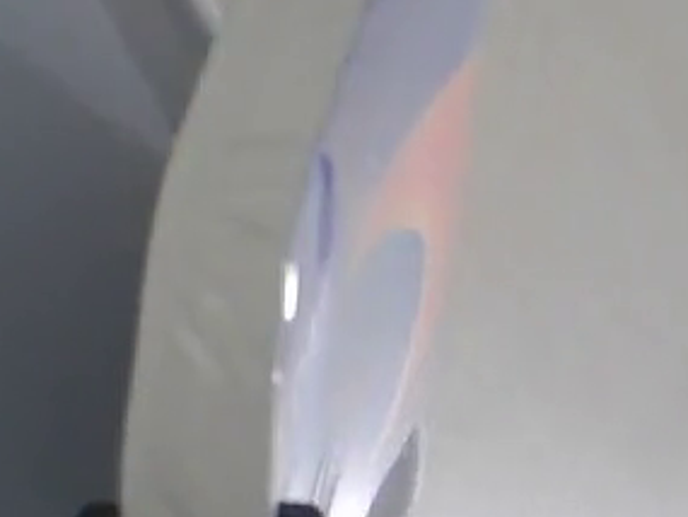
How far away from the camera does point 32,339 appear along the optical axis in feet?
0.727

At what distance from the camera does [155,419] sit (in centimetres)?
8.8

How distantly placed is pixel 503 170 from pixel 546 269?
0.038 metres

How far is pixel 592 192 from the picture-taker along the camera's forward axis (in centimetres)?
36.6

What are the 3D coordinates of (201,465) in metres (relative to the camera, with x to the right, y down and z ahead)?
(-0.011, 0.015, 0.088)

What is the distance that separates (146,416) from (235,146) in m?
0.023

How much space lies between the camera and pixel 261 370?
9.0 cm

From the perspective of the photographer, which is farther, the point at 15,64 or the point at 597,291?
the point at 597,291

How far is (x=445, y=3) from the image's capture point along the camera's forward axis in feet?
0.996

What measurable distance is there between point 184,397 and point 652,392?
0.341 metres

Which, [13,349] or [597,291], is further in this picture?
[597,291]

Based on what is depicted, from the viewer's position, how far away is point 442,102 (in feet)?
1.020

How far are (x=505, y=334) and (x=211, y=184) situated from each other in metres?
0.258

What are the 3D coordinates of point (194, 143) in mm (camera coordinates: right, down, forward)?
(-12, -9, 95)

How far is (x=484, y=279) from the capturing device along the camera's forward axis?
0.333 m

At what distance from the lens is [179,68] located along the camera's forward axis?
246 millimetres

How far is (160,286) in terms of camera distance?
0.091 meters

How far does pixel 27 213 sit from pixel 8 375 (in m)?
0.031

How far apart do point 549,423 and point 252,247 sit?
28.7 centimetres

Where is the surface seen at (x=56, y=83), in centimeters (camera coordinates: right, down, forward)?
(-5.4, -3.3, 22.2)
